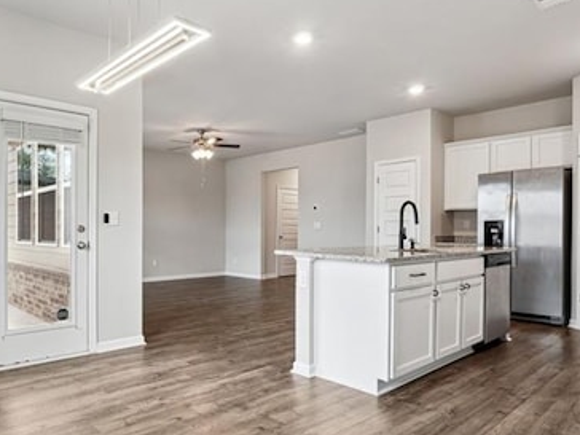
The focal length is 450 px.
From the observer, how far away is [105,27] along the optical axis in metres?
3.74

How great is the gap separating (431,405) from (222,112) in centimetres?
492

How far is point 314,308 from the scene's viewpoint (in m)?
3.41

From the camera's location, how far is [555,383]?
329cm

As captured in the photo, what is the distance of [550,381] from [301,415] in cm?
192

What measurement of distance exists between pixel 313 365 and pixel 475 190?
397 centimetres

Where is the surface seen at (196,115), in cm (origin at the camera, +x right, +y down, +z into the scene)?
(-139, -150, 663)

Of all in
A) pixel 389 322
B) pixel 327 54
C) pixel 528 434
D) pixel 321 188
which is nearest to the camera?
pixel 528 434

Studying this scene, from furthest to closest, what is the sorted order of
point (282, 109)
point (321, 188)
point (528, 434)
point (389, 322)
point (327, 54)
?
point (321, 188) → point (282, 109) → point (327, 54) → point (389, 322) → point (528, 434)

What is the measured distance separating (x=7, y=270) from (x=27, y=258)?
0.56ft

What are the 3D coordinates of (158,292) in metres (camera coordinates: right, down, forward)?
(-2.26, 1.28, 7.53)

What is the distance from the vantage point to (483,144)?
6201 millimetres

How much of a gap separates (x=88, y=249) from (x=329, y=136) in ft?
17.8

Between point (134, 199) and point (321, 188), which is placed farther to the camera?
point (321, 188)

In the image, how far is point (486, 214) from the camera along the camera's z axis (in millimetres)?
5816

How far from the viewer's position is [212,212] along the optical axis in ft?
33.3

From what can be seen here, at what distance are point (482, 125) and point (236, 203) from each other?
5395 millimetres

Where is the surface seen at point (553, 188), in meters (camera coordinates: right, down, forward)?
(2.94, -0.32, 5.26)

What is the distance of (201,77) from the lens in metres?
5.05

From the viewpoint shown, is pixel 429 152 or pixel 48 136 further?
pixel 429 152

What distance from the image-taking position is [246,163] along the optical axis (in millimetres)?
10079

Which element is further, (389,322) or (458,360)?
(458,360)

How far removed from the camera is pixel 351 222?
27.6 feet
